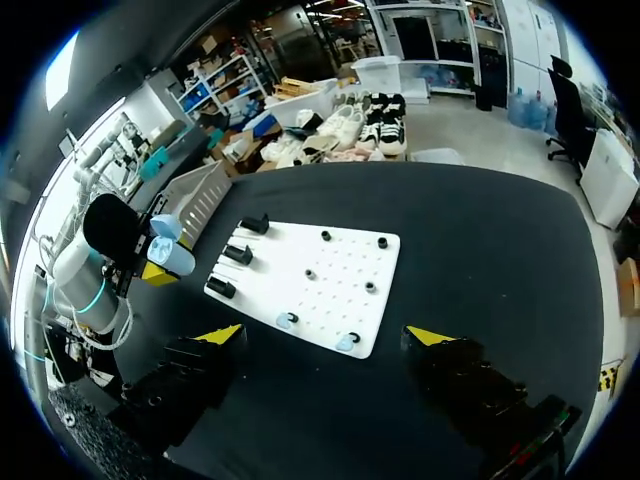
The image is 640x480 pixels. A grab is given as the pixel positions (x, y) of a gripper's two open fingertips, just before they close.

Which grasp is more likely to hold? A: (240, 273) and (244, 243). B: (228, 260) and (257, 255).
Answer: A

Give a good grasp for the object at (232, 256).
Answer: [[232, 275], [250, 242]]

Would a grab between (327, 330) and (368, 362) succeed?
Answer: Yes

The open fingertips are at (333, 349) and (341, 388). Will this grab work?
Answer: No

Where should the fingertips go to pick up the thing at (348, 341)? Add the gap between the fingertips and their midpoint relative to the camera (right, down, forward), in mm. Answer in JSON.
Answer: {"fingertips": [[337, 332], [363, 352]], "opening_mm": 37, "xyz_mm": [27, 96, 207]}

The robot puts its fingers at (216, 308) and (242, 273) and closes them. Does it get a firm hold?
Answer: Yes

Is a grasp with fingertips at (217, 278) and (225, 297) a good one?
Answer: No

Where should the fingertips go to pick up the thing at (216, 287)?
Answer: [[219, 301], [230, 278]]

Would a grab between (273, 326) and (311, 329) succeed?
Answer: Yes

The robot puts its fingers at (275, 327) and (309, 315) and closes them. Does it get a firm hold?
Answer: Yes

